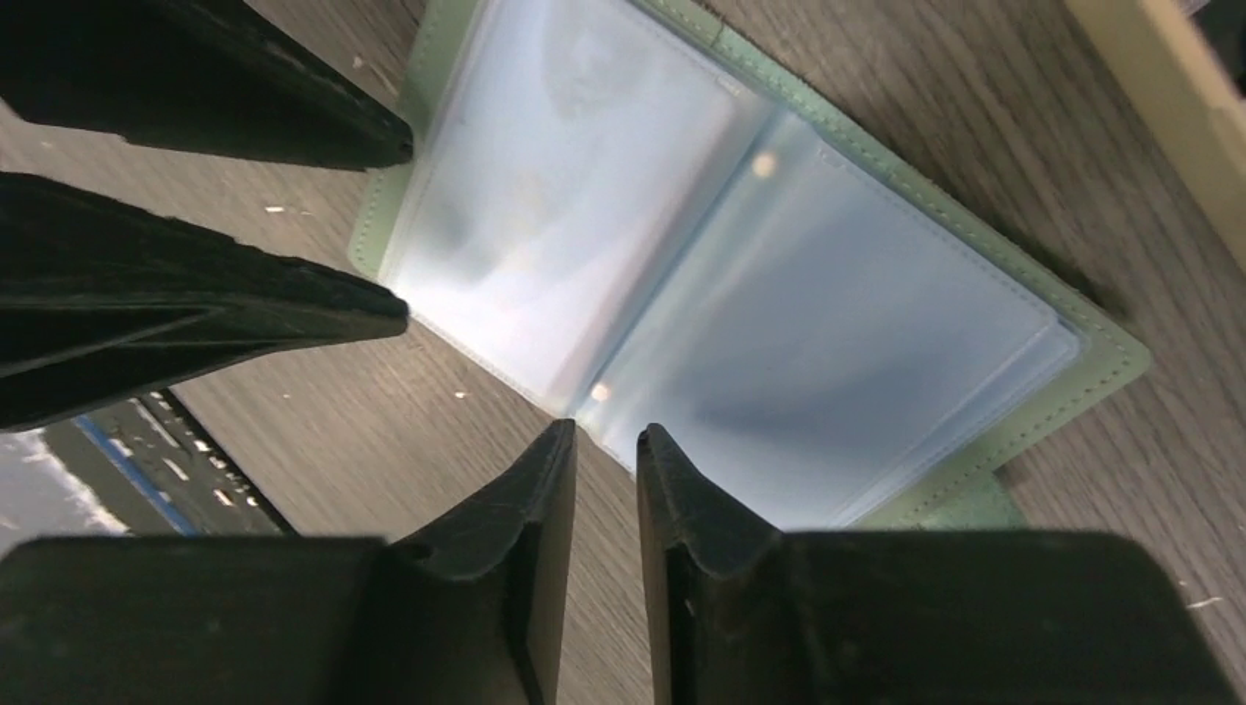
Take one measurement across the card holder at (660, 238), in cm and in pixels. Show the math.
Actual span ≈ 16.5 cm
Edge pixels: (413, 56), (985, 474)
Apparent span = √((985 − 413)² + (474 − 56)²) = 708 px
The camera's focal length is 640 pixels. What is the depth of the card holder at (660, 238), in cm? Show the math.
Distance from the camera = focal length × actual span ÷ apparent span = 640 × 16.5 ÷ 708 = 14.9 cm
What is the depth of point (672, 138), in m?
0.131
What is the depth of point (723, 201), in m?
0.135
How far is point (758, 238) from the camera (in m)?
0.136
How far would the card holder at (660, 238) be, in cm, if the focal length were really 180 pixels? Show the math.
Distance from the camera = focal length × actual span ÷ apparent span = 180 × 16.5 ÷ 708 = 4.2 cm
